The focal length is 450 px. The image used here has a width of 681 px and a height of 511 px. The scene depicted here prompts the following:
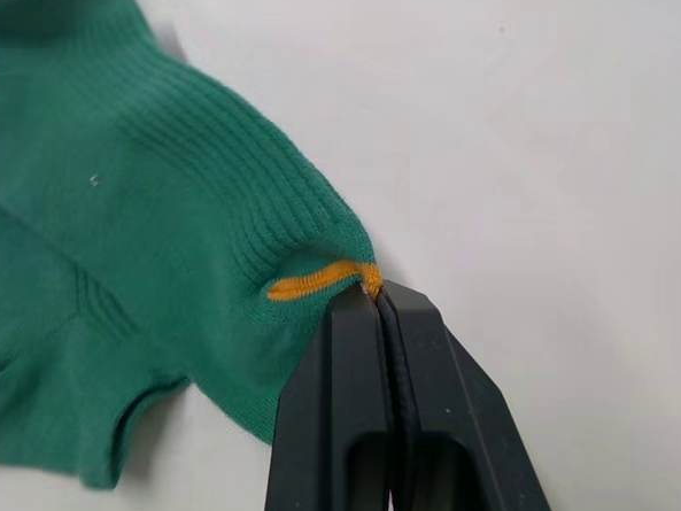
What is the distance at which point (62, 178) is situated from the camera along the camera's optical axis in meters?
0.14

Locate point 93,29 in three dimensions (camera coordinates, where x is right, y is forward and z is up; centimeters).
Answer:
(-8.9, 15.9, 8.2)

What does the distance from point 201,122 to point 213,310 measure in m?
0.05

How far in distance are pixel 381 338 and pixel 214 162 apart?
75mm

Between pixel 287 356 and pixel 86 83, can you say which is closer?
pixel 287 356

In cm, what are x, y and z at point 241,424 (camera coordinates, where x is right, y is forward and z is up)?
(-2.5, 11.3, -4.2)

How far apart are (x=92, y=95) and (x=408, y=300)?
13.3 centimetres

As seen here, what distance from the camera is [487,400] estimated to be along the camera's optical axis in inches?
2.51

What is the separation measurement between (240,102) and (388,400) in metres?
0.09

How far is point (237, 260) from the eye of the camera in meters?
0.11

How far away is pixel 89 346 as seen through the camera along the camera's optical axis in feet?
0.46

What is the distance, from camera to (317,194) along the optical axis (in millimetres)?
106

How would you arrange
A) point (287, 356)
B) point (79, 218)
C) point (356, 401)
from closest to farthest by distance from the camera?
1. point (356, 401)
2. point (287, 356)
3. point (79, 218)

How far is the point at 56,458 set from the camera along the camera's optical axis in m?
0.13

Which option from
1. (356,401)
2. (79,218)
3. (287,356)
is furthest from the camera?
(79,218)

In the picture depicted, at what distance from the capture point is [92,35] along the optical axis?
158 mm

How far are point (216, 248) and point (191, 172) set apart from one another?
0.03 metres

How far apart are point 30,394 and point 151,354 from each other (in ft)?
0.15

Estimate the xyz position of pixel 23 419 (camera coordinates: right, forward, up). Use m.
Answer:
(-0.098, 0.137, -0.051)

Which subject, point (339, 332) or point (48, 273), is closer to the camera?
point (339, 332)

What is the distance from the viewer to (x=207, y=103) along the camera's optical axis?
123mm

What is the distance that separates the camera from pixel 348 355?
2.62 inches

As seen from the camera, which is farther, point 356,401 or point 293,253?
point 293,253
